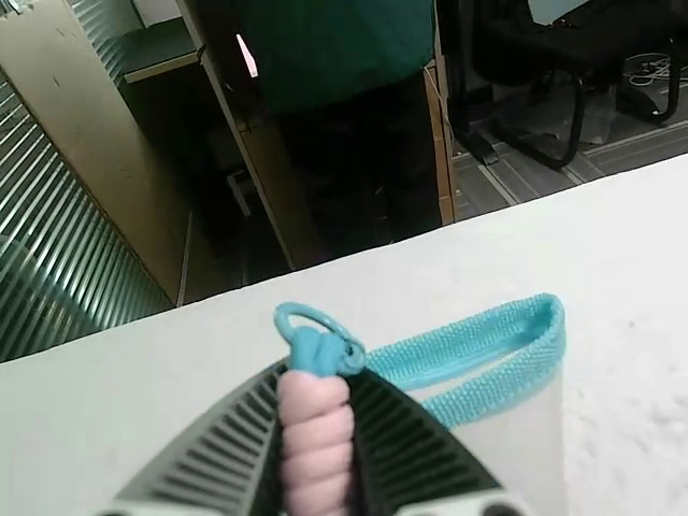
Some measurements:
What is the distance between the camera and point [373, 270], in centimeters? 51.1
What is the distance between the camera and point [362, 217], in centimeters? 125.1
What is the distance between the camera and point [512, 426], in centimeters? 34.5
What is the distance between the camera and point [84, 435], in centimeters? 43.5
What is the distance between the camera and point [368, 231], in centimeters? 128.5
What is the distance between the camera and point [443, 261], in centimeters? 49.5
